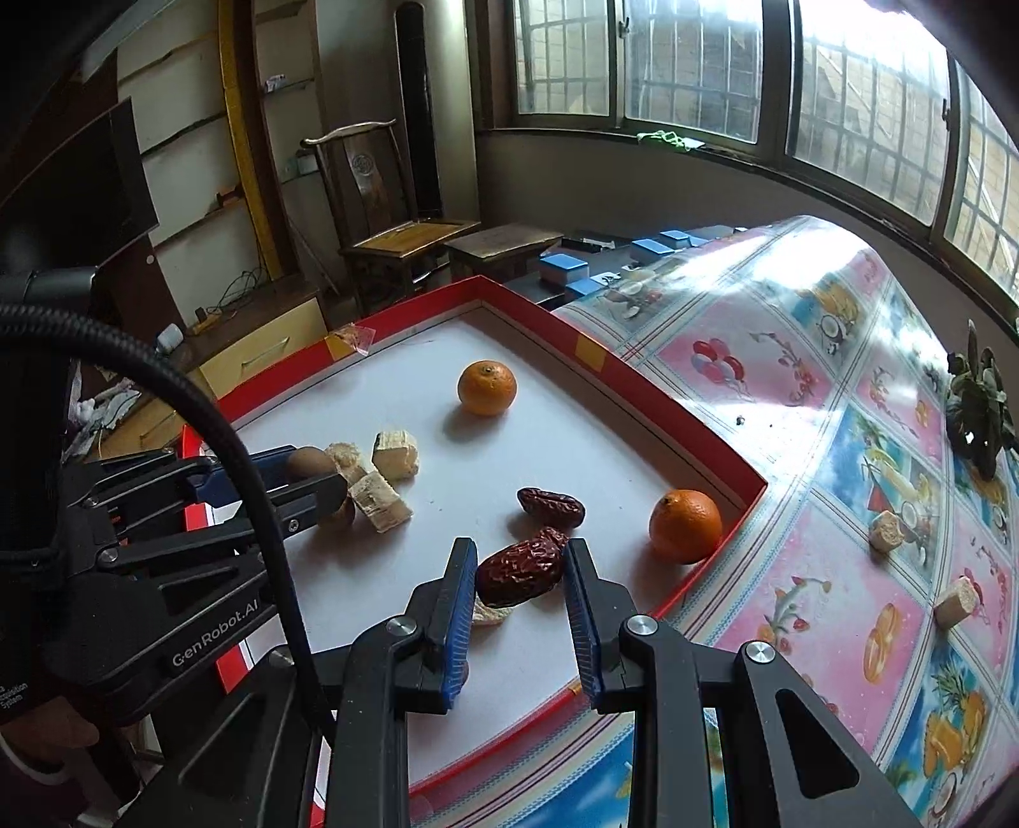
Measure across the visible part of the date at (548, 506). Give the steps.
Physical span ≈ 3.2 cm
Endpoints: (518, 497), (583, 518)
Span in pixels = √((583 - 518)² + (518 - 497)²) = 68 px
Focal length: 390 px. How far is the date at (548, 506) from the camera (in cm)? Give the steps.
Distance = focal length × physical span / span in pixels = 390 × 3.2 / 68 = 18.4 cm
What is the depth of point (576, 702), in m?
0.139
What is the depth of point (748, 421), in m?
0.240
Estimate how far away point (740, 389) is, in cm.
25.8
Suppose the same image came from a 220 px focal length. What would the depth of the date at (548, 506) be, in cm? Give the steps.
Distance = focal length × physical span / span in pixels = 220 × 3.2 / 68 = 10.4 cm
